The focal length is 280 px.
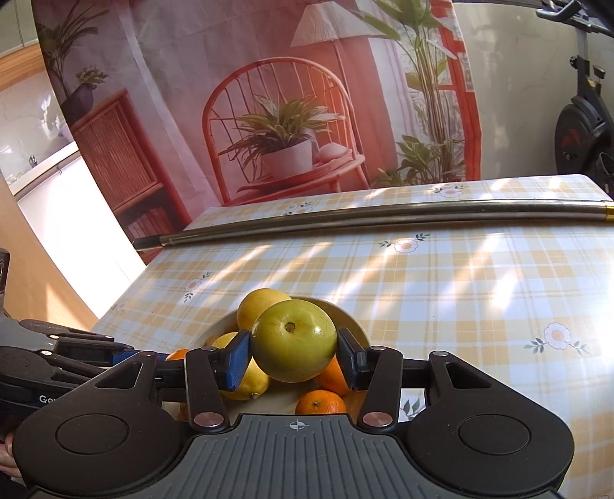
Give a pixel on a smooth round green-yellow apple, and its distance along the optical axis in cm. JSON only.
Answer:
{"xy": [294, 346], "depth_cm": 12.6}

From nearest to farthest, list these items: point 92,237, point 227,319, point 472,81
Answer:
point 227,319 → point 472,81 → point 92,237

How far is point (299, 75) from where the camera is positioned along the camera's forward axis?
24.14 inches

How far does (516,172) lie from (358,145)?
990 millimetres

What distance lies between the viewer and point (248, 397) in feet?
0.74

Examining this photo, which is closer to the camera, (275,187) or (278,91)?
(278,91)

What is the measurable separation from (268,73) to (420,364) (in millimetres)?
735

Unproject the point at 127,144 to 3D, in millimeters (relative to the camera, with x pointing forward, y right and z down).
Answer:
(602, -428, -321)

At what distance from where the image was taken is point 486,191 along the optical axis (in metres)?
0.38

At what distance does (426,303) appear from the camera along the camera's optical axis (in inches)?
10.31

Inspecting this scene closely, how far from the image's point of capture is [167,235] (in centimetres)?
59.1

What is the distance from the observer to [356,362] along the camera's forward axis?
0.10 m

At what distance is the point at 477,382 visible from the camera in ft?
0.21

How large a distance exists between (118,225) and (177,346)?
56.5cm

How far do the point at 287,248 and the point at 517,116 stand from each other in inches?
53.00

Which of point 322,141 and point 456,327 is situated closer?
point 456,327

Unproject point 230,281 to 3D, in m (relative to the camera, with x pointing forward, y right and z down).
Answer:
(0.408, -0.090, 0.019)

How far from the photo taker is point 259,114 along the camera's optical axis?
2.138 feet
